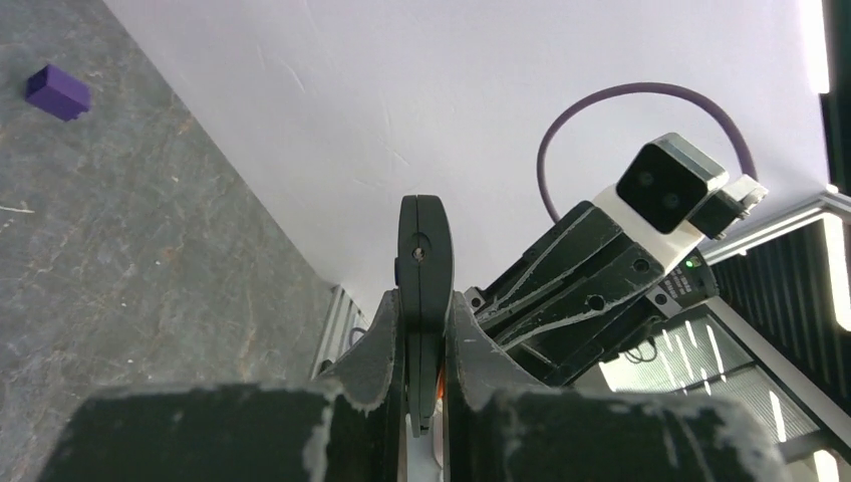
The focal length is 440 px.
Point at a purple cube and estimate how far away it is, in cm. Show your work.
Pixel: (57, 92)
Endpoints: (48, 112), (70, 74)
Size in the image = sqrt((70 - 48)^2 + (112 - 74)^2) = 44 px
Real size: about 4.4 cm
Distance = focal length * real size / size in the image = 440 * 4.4 / 44 = 44.0 cm
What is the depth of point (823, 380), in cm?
318.1
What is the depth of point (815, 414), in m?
3.20
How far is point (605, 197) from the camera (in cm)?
26.0
